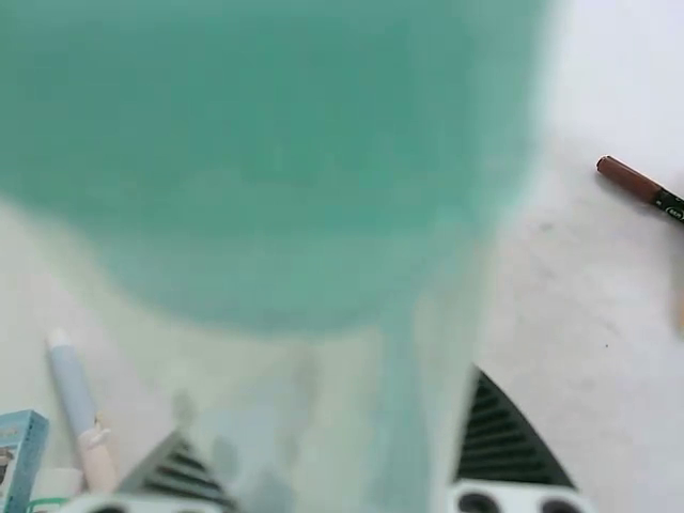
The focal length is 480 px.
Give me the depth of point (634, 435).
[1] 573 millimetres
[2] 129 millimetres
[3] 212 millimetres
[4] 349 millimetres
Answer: 3
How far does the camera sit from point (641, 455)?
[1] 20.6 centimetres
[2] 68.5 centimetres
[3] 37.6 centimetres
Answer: 1
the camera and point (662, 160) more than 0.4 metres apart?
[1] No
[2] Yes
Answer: 1
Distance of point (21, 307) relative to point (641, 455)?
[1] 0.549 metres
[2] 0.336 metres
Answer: 2
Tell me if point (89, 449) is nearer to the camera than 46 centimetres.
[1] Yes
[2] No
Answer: 1
